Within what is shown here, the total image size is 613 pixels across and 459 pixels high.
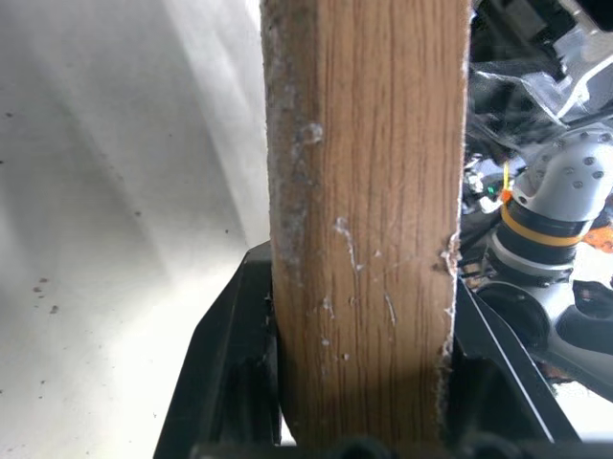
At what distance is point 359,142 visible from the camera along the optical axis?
0.054 m

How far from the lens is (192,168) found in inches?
7.46

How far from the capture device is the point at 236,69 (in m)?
0.252

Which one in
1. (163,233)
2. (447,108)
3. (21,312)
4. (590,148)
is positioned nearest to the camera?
(447,108)

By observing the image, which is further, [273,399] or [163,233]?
[163,233]

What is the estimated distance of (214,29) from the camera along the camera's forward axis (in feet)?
0.792

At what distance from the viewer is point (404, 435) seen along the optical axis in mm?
59

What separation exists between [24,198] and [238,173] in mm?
118

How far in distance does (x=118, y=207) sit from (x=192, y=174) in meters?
0.049

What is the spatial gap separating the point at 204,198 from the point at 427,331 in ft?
0.505

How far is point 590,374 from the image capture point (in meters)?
0.268

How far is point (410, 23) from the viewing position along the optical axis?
53mm

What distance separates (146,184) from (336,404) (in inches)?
5.28

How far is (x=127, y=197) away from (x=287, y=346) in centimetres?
11.7

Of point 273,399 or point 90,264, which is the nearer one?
point 273,399

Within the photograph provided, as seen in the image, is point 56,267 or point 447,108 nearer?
point 447,108

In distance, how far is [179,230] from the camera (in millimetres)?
170

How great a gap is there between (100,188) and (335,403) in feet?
0.406

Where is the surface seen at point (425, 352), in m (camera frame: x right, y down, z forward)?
(0.018, 0.019, 0.058)

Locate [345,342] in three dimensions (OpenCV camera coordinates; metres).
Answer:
(0.006, 0.017, 0.057)

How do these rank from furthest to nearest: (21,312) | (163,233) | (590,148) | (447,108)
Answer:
(590,148)
(163,233)
(21,312)
(447,108)

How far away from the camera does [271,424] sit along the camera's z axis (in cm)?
6.1

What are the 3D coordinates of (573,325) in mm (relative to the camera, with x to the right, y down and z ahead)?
(198, 70, 277)
